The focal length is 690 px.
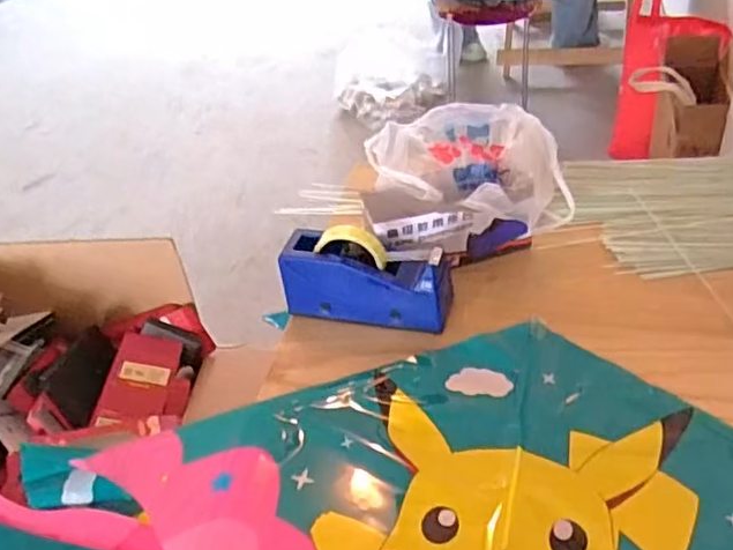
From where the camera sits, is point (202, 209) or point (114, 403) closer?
point (114, 403)

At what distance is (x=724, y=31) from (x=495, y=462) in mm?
1602

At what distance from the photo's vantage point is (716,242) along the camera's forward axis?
889 millimetres

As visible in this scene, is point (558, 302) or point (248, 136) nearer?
point (558, 302)

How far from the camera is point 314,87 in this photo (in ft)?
8.67

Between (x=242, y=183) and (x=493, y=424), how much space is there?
1.60m

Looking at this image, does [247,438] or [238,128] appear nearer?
[247,438]

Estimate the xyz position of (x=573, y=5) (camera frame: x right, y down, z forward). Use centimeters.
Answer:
(70.4, -91.9, 236.7)

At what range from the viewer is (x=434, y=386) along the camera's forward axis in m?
0.79

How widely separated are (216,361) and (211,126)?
155.0 cm

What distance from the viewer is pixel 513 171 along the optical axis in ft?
2.93

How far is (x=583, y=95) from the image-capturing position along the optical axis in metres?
2.61

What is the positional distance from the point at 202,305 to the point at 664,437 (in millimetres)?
1229

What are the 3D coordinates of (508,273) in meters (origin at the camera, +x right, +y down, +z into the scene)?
(0.189, -0.002, 0.923)

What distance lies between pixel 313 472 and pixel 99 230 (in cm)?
152.2

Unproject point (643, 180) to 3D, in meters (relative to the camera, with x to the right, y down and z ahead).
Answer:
(0.400, -0.136, 1.003)

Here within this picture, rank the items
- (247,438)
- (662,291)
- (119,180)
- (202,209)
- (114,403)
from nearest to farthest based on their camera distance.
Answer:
(247,438), (662,291), (114,403), (202,209), (119,180)

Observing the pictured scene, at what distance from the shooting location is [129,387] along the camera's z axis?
1.12m

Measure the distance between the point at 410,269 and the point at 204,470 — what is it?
1.073ft

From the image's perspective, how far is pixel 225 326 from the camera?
1.65 meters

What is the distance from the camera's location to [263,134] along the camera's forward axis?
2415 mm

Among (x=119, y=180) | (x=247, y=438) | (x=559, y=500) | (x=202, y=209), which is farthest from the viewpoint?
(x=119, y=180)

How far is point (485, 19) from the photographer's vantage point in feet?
6.71
